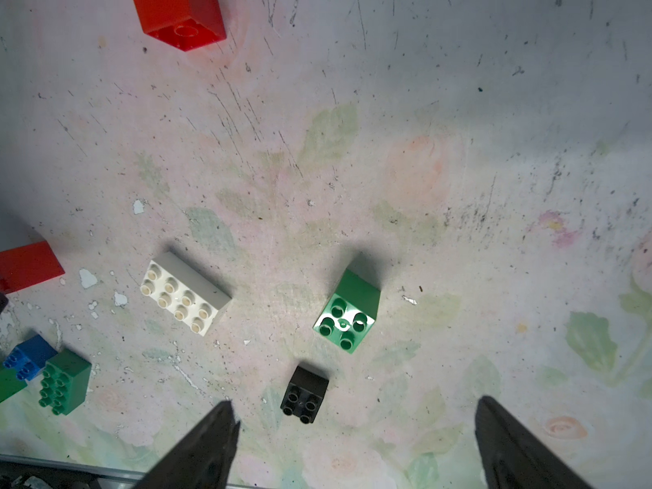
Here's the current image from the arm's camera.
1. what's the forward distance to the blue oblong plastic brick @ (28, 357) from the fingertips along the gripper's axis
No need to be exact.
14 centimetres
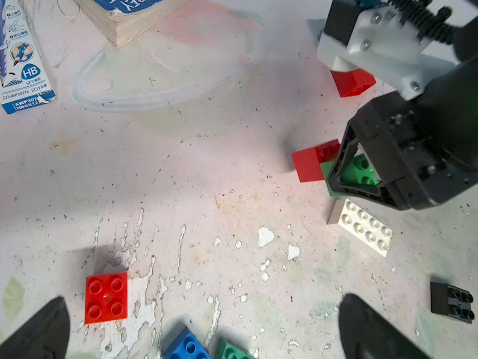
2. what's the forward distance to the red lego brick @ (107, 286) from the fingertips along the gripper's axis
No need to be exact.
8 centimetres
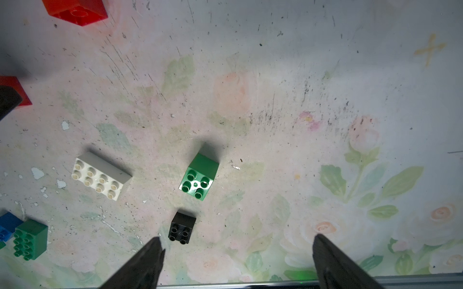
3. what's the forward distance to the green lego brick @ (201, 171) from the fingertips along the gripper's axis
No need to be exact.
9 centimetres
